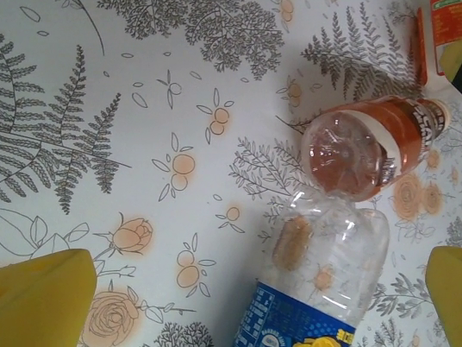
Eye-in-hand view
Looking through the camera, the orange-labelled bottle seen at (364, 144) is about 18.3 cm away.
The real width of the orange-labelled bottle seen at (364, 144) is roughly 5.1 cm.
